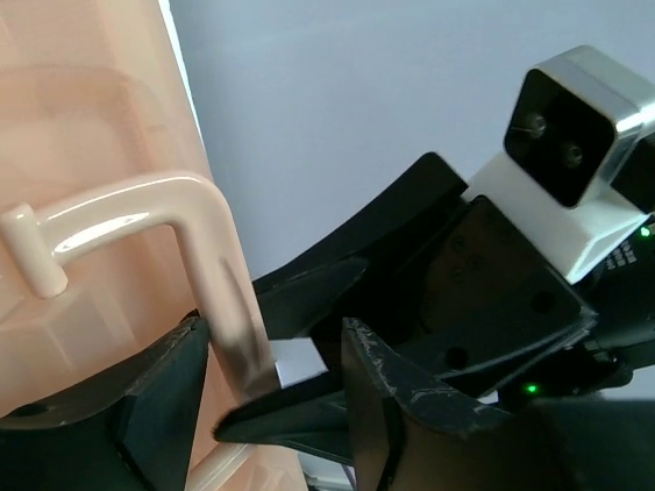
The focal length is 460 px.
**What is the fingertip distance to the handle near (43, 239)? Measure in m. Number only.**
0.072

